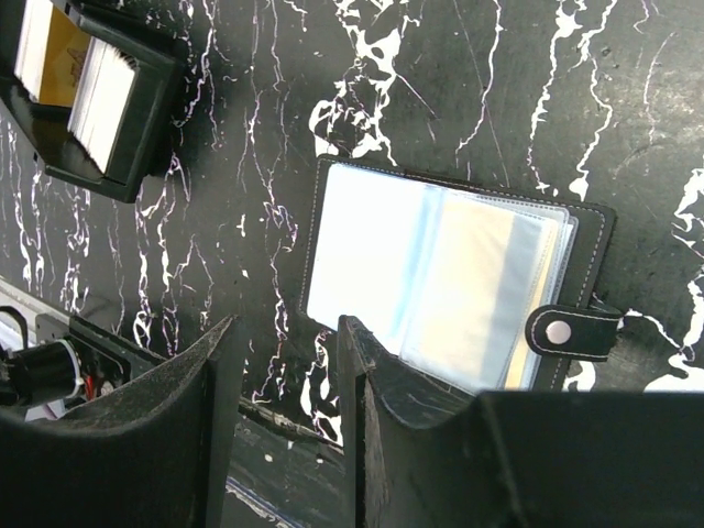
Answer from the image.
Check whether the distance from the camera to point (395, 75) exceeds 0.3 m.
Nope
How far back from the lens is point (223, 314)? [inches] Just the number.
14.1
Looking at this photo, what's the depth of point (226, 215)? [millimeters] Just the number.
345
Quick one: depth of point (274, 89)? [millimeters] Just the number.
306
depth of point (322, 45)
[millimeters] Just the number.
282
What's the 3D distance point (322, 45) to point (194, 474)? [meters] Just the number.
0.259
